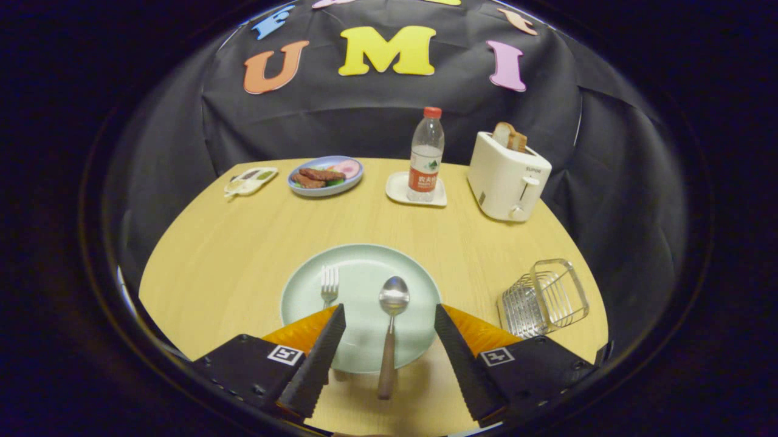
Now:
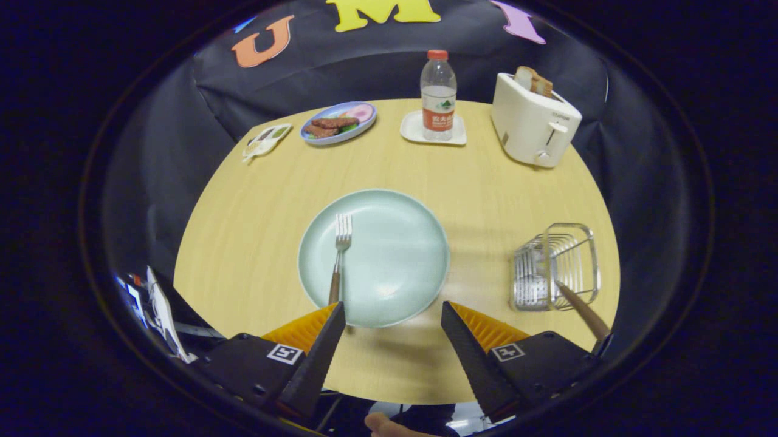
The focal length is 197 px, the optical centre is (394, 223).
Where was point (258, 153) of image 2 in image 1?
[241, 192]
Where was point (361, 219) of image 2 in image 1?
[349, 271]
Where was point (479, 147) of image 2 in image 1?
[458, 207]
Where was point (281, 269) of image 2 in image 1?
[259, 314]
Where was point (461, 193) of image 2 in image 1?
[444, 250]
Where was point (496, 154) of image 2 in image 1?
[474, 214]
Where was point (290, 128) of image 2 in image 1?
[276, 173]
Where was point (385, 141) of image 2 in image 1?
[370, 200]
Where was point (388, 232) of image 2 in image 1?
[376, 285]
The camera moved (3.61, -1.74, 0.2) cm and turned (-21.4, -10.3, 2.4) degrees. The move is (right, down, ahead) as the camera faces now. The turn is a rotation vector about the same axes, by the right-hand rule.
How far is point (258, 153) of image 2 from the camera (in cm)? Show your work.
In image 1: (241, 192)
Lens distortion: too large to triangulate
Estimated depth ≈ 45.0 cm
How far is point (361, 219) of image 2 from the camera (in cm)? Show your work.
In image 1: (349, 271)
Lens distortion: too large to triangulate
Estimated depth ≈ 30.1 cm
